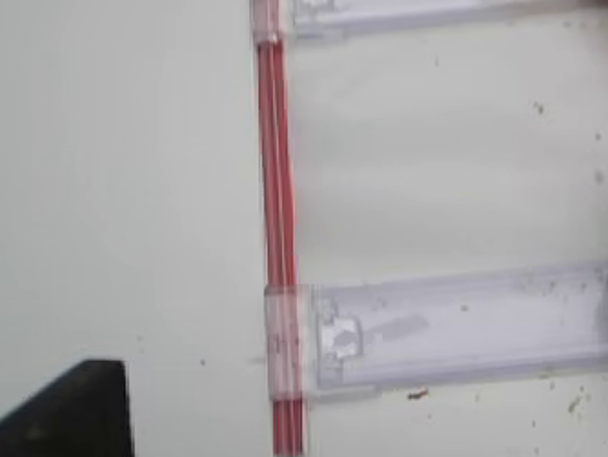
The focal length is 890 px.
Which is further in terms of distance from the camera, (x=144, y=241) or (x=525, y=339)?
(x=144, y=241)

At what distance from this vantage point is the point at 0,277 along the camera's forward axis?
336 mm

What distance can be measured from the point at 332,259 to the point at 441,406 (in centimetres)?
6.5

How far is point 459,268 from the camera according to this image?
31.3 cm

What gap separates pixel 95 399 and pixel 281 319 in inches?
8.22

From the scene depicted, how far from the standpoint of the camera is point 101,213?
1.108 feet

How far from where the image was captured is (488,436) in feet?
0.970

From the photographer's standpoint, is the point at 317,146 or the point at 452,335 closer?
the point at 452,335

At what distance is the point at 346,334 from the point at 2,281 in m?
0.126

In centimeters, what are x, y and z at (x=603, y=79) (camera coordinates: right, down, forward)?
(11.3, -5.6, 32.8)

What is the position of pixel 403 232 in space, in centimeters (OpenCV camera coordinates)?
(3.6, 0.1, 32.0)

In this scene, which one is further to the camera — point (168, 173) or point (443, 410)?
point (168, 173)

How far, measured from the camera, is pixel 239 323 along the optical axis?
318 millimetres

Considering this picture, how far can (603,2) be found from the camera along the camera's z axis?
337 millimetres

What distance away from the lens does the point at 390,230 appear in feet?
1.053

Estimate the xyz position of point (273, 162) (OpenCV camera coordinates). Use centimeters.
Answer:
(-1.1, -2.5, 33.5)

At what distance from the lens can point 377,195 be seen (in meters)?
0.326

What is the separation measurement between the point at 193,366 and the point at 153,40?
130 millimetres

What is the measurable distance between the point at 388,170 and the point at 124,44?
0.385ft

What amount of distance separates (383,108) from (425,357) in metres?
0.096

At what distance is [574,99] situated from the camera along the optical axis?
327mm
